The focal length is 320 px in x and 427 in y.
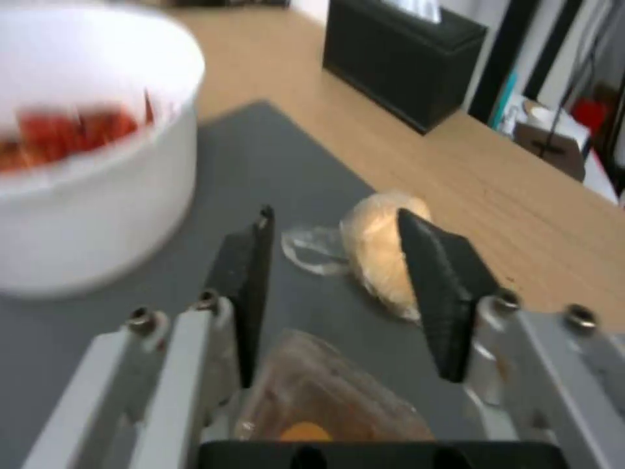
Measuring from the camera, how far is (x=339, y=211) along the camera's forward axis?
0.330 meters

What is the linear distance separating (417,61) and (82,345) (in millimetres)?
424

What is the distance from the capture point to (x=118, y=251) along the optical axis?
235mm

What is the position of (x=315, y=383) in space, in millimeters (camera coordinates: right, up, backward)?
(1, -76, -215)

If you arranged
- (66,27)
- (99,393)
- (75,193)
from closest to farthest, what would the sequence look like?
1. (99,393)
2. (75,193)
3. (66,27)

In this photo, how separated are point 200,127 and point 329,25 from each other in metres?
0.242

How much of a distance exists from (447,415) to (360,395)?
0.062 metres

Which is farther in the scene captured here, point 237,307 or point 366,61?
point 366,61

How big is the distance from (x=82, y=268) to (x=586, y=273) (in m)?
0.456

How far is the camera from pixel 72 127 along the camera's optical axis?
315mm

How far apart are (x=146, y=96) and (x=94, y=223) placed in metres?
0.178

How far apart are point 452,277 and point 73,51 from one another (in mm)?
392

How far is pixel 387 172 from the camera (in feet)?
1.258

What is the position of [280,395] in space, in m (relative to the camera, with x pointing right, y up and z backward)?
(-0.021, -0.080, -0.208)

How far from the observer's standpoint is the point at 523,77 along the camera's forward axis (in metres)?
0.998

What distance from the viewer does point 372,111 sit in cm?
46.7

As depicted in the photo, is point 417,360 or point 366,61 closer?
point 417,360

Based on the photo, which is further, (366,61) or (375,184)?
(366,61)

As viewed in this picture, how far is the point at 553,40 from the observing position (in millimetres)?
923

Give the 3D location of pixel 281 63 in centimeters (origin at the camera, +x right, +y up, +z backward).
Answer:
(-5.2, 20.9, -52.3)

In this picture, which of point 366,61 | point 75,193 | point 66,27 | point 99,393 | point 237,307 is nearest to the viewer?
point 99,393

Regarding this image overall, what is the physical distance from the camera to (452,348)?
9.1cm

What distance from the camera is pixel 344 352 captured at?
0.787 feet
